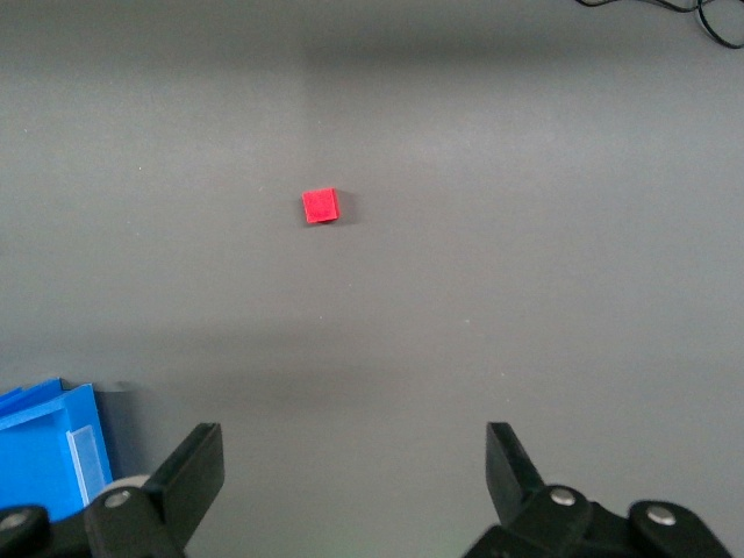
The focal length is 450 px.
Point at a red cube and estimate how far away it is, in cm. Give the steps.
Pixel: (321, 202)
Opposite edges: (318, 189), (324, 221)
Size in pixels = sqrt((324 - 318)**2 + (221 - 189)**2) = 33 px
Real size ~ 3.9 cm
Distance from the camera = focal length * real size / size in pixels = 450 * 3.9 / 33 = 53.2 cm
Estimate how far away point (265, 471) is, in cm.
62.0
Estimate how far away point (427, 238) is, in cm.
56.2
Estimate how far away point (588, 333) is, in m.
0.574
